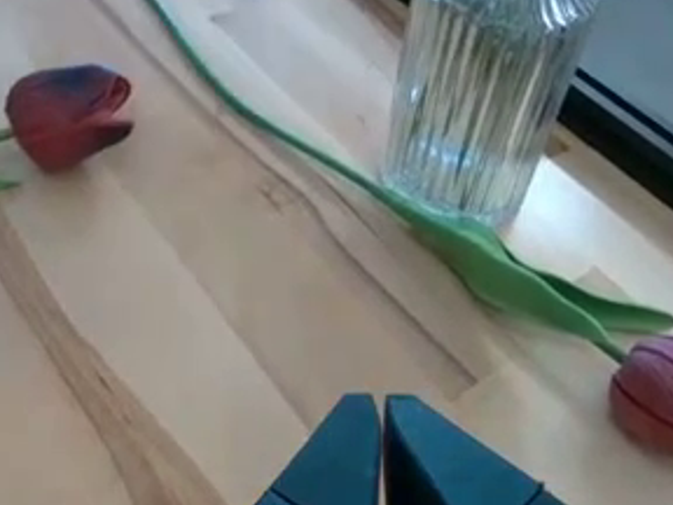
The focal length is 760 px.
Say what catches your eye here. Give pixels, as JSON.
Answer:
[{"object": "glass vase", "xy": [482, 90]}]

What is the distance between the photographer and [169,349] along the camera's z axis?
0.24m

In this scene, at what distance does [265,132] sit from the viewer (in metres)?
0.32

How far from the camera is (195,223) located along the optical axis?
28.2 cm

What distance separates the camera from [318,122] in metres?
0.33

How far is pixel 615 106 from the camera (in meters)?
0.33

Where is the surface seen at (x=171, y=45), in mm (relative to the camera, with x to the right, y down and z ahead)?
(-77, -96, 359)

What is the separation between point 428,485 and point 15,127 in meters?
0.25

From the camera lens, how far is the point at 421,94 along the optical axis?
0.883 ft

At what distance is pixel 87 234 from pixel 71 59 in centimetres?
11.0

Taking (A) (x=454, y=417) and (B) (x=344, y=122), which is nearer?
(A) (x=454, y=417)

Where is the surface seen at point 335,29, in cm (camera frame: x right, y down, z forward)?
(-0.1, -11.0, 38.2)

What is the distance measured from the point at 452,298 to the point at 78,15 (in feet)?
0.76

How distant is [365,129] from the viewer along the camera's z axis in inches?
13.03

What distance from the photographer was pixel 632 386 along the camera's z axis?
225 millimetres

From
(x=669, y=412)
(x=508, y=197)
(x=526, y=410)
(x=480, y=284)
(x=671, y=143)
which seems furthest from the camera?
(x=671, y=143)

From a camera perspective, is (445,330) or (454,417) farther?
(445,330)

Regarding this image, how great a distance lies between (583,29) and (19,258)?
0.669ft
